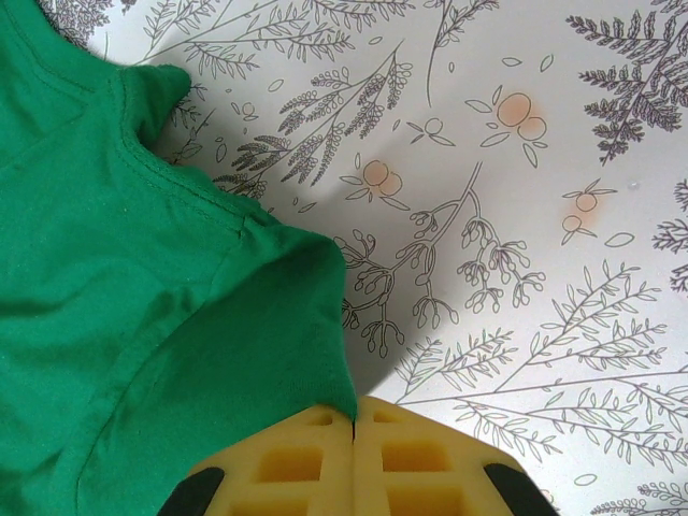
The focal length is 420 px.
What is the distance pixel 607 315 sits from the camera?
0.15m

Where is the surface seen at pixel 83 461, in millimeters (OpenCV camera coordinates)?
(-127, 98, 200)

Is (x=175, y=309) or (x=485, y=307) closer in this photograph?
(x=485, y=307)

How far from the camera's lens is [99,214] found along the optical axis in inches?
7.95

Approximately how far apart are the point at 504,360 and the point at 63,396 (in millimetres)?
221

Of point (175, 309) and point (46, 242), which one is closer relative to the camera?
point (175, 309)

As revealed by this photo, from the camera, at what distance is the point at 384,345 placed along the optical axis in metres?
0.17

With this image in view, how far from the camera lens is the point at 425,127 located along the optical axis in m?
0.17

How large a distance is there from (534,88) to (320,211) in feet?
0.31

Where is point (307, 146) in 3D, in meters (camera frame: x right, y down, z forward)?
(-0.017, -0.048, 0.182)

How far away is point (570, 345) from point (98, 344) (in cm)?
21.9

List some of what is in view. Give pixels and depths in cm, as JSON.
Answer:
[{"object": "t-shirt", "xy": [129, 323], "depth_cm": 20.7}]

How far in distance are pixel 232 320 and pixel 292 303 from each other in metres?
0.03

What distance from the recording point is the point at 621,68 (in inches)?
5.77

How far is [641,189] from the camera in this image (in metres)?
0.15

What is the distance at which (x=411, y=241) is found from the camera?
0.17m

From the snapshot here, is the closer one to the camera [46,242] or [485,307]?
[485,307]

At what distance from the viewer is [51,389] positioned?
22.2 cm
